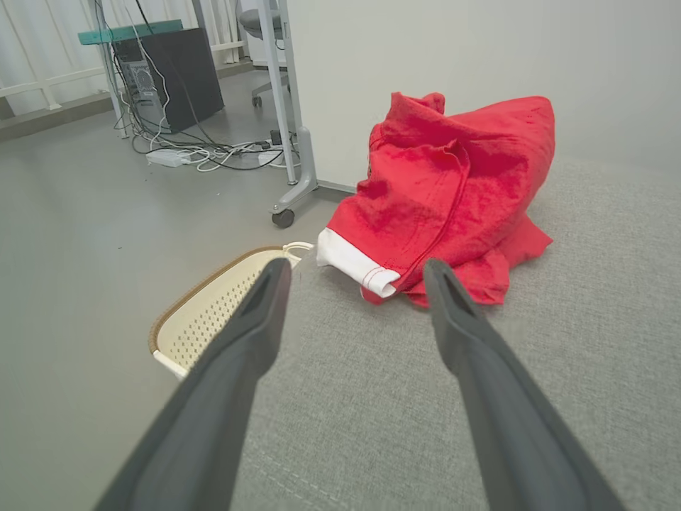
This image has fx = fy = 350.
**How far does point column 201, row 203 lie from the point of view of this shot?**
1.230 m.

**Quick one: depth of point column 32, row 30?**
Maybe 1.866 m.

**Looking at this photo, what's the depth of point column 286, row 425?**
Somewhere near 0.207 m.

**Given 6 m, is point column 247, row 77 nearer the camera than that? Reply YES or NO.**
YES

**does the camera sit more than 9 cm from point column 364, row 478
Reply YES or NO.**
YES

